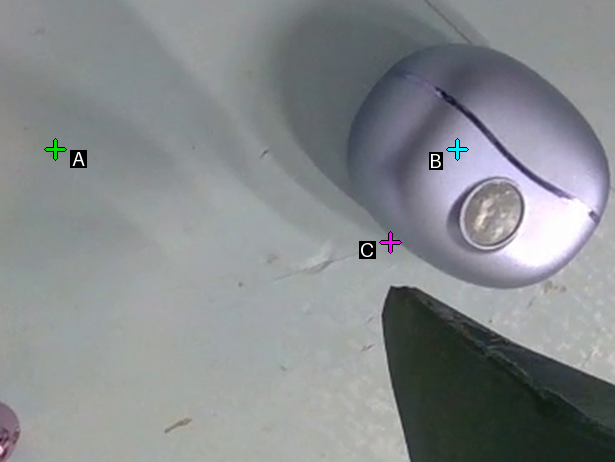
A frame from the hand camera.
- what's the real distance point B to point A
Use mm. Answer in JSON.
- {"result_mm": 86}
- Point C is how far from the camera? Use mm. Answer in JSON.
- {"result_mm": 193}
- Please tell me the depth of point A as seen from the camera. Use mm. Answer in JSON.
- {"result_mm": 155}
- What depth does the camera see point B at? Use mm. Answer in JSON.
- {"result_mm": 160}
